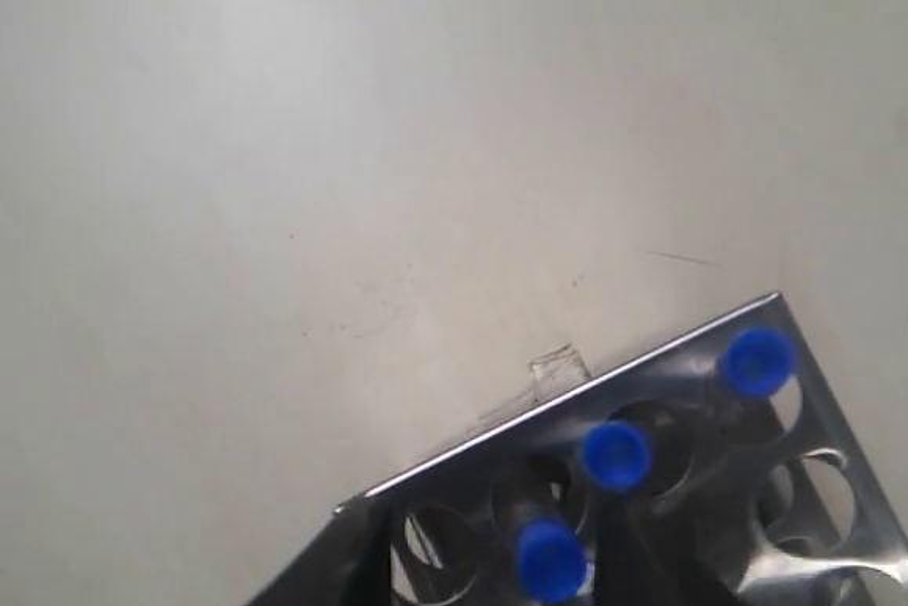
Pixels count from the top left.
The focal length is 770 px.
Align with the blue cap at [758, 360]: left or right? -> Right
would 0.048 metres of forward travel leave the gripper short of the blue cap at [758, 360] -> No
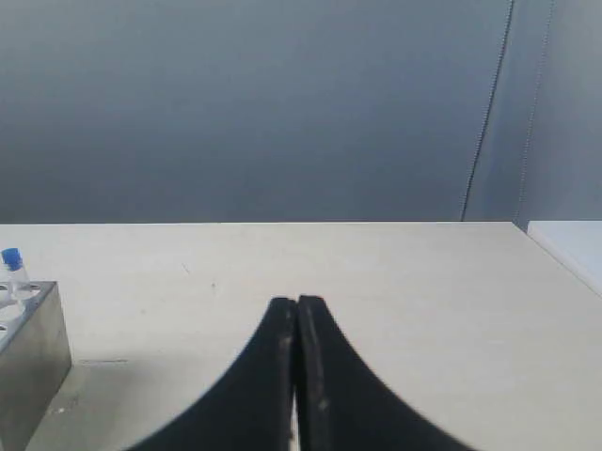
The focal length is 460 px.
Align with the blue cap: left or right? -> Left
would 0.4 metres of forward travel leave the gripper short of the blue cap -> No
